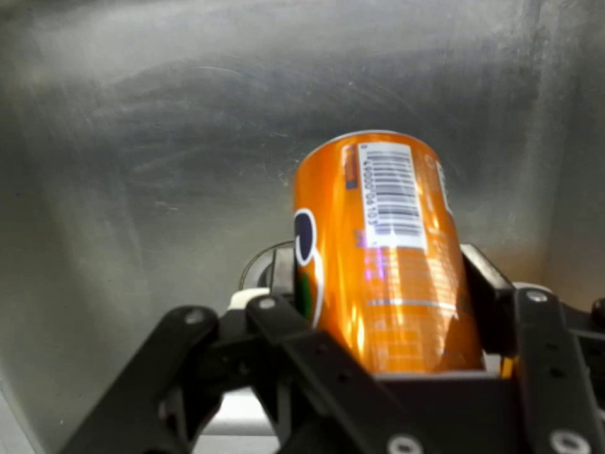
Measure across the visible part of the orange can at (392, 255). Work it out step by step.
Actual size ≈ 5.3 cm
Edges: (295, 277), (458, 241)
Apparent size = sqrt((458 - 295)^2 + (277 - 241)^2) = 167 px
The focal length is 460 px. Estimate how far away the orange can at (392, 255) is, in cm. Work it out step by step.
Distance = focal length * actual size / apparent size = 460 * 5.3 / 167 = 14.6 cm
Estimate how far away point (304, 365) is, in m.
0.09
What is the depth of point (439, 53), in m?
0.28
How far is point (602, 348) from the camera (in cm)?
11.2
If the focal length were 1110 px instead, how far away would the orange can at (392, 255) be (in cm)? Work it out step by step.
Distance = focal length * actual size / apparent size = 1110 * 5.3 / 167 = 35.2 cm
